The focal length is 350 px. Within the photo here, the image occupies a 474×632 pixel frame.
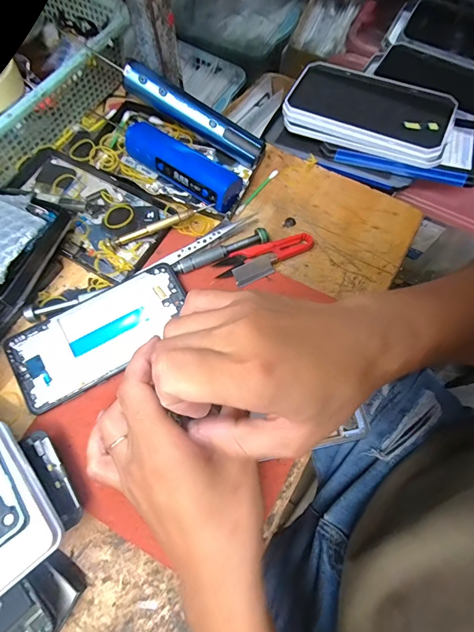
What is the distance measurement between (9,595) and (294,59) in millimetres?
739

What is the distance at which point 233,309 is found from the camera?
207 mm

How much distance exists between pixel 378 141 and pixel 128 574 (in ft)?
1.480

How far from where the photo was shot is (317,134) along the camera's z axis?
1.279ft

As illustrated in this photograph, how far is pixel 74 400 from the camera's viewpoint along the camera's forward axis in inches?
11.67

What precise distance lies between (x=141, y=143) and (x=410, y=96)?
0.995 feet

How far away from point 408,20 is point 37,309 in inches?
22.18

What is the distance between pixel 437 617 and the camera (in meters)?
0.267

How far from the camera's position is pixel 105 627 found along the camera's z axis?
0.247 metres

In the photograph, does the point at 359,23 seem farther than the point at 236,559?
Yes

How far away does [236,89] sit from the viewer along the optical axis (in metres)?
0.572

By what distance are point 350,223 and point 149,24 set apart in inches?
10.28

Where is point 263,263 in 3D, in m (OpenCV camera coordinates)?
(0.025, -0.050, 0.336)

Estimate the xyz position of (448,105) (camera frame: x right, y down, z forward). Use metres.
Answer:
(0.229, -0.228, 0.381)

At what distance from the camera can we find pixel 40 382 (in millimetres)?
297

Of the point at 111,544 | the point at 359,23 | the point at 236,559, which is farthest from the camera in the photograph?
the point at 359,23

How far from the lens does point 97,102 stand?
41.0cm

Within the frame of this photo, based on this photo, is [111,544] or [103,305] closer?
[111,544]

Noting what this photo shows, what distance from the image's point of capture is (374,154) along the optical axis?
37.7 centimetres

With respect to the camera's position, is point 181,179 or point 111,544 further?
point 181,179

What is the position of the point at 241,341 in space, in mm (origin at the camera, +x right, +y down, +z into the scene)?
(2, 13, 183)

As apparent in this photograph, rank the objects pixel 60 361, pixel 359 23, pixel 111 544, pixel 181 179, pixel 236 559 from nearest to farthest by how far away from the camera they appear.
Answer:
pixel 236 559 → pixel 111 544 → pixel 60 361 → pixel 181 179 → pixel 359 23

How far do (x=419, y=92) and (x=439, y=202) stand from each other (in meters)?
0.123
